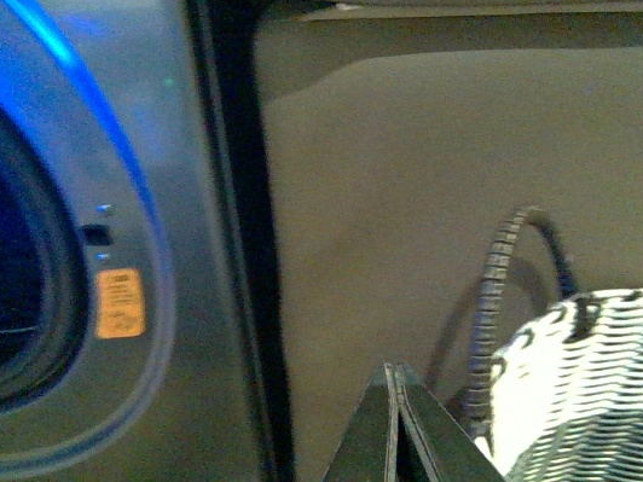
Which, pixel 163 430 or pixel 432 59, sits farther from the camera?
pixel 163 430

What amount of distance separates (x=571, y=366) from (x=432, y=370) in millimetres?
102

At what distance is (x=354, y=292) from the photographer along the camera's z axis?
0.354 metres

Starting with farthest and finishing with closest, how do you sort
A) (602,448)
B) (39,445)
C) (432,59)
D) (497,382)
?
(39,445), (602,448), (432,59), (497,382)

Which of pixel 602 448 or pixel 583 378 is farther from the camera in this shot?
pixel 602 448

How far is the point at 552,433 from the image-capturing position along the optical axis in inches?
14.00

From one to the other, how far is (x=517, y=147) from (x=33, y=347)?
1.297 feet

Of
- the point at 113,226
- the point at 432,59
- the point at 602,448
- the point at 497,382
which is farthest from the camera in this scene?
the point at 602,448

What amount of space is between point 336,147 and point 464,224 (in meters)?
0.098

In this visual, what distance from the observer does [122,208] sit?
320 millimetres

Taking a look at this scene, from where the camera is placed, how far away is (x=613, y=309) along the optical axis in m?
0.311

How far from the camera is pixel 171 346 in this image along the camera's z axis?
36.8cm

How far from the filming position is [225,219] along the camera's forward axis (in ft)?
1.068

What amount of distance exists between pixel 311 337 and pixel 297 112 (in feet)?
0.575

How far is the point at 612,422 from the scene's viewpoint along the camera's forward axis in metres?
0.367

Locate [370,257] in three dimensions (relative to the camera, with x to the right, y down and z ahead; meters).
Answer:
(0.035, 0.012, 0.338)

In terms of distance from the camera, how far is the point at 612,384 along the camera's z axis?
34.7cm

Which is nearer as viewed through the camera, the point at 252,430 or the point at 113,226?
the point at 113,226

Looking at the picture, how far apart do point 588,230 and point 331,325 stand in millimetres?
193

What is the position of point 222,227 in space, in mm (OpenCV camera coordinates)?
(-65, -9, 325)

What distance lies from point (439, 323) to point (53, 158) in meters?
0.283

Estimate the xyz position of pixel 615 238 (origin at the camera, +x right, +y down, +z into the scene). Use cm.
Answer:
(19.5, -0.2, 31.0)

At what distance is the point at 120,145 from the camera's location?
0.980 feet
